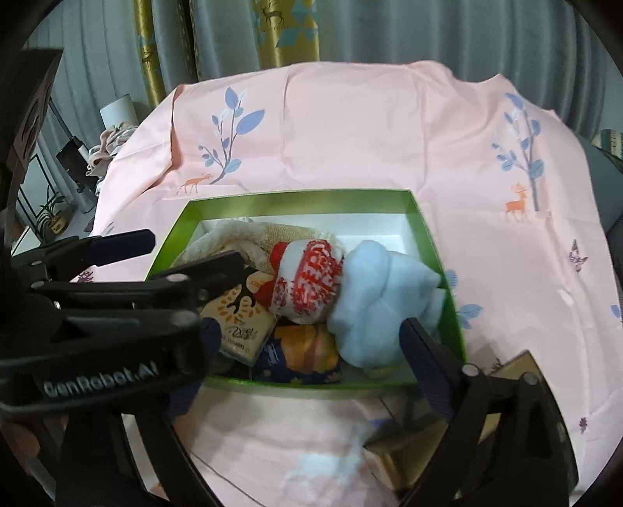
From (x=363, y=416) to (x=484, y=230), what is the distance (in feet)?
0.981

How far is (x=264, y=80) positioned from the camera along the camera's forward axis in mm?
366

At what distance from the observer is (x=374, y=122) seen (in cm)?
34.9

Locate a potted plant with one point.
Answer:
(53, 216)

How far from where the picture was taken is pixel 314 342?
0.584ft

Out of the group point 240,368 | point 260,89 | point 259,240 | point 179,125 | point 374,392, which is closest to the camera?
point 374,392

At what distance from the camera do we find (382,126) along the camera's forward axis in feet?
1.141

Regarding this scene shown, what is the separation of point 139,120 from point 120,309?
4.194ft

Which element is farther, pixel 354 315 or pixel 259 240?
pixel 259 240

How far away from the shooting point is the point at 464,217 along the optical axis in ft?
1.003

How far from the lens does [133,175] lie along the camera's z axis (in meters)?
0.427

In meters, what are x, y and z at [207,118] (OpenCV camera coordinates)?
(-0.221, -0.285, 0.404)

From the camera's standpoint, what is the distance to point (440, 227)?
0.980 ft

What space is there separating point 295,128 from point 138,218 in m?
0.344

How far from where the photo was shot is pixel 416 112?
0.328 metres

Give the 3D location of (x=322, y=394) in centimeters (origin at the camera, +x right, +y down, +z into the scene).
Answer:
(0.7, 9.7, 14.7)

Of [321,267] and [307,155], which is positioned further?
[307,155]

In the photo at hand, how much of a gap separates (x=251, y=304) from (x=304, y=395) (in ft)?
0.260
